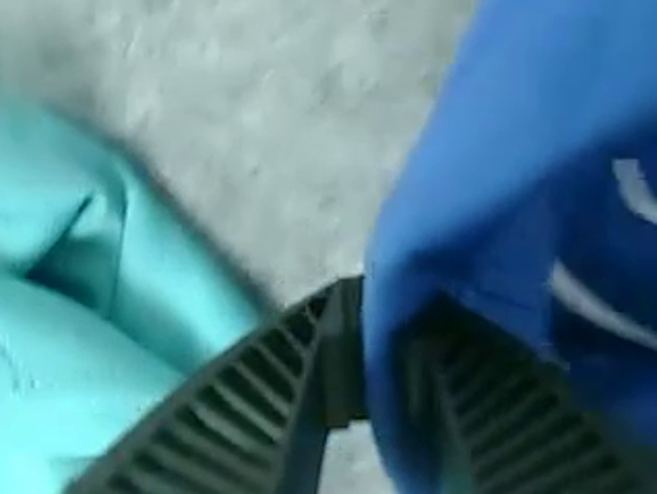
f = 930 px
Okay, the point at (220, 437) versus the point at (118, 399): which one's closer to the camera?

The point at (220, 437).

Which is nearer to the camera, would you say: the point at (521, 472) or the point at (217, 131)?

The point at (521, 472).

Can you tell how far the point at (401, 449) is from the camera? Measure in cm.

12.7 centimetres.

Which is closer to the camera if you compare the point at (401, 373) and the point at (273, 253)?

The point at (401, 373).

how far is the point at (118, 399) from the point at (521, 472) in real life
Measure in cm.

12.7 centimetres.

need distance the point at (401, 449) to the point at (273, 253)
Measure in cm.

11.0 centimetres.

